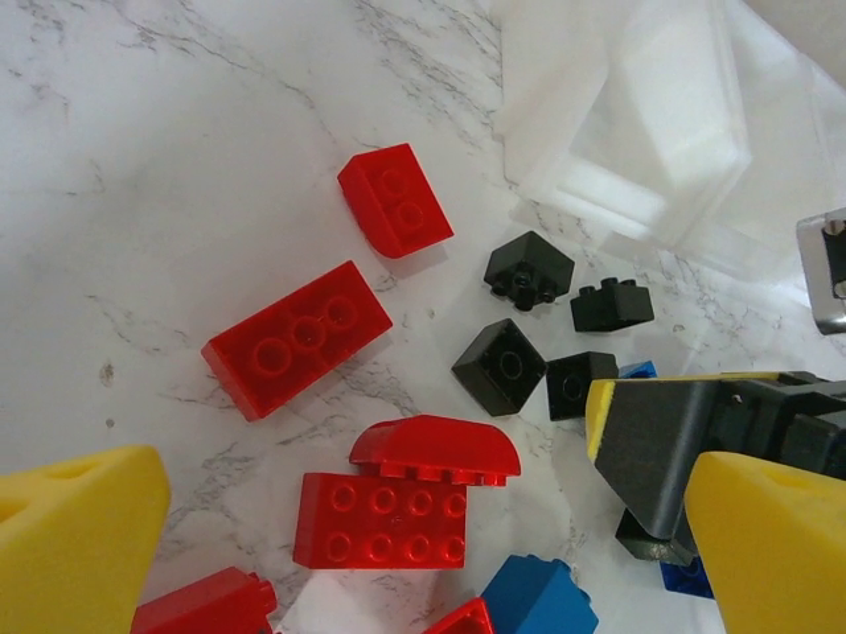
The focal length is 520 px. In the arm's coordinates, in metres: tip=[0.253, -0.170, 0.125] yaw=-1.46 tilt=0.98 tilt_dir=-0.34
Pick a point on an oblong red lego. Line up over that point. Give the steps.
Oblong red lego: at (427, 448)
Going straight down, the gripper lands at: (252, 478)
Error right in the picture ≈ 0.055 m
Error up in the picture ≈ 0.012 m
Picture right, in the arm's axes = (cos(yaw), sin(yaw)) = (cos(-1.46), sin(-1.46)) = (0.111, -0.994)
Picture up, in the arm's axes = (-sin(yaw), cos(yaw)) = (0.994, 0.111)
Move = error right × picture right + error up × picture up = 0.055 × (0.111, -0.994) + 0.012 × (0.994, 0.111) = (0.018, -0.053) m
New position = tip + move = (0.253, -0.170) + (0.018, -0.053) = (0.271, -0.223) m
Distance to move = √(0.018² + (-0.053)²) = 0.056 m
Lined up to begin with (within 0.02 m)? 0.056 ≥ 0.02, so no
